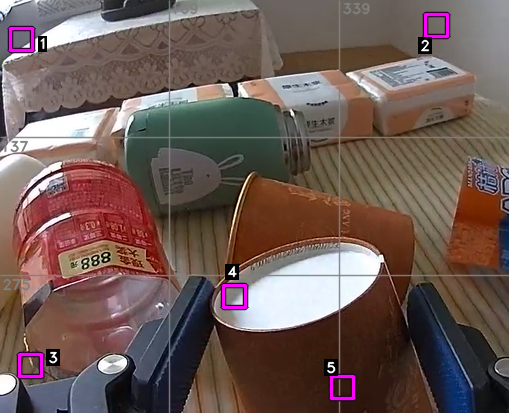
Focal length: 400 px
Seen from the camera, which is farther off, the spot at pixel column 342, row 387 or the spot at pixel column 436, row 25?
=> spot at pixel column 436, row 25
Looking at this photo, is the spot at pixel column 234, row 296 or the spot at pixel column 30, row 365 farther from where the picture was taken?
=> spot at pixel column 30, row 365
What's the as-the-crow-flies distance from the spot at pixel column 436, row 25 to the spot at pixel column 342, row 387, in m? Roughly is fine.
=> 1.56
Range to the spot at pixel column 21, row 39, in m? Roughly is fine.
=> 1.43
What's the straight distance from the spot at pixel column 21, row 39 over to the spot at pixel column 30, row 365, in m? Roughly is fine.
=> 1.73
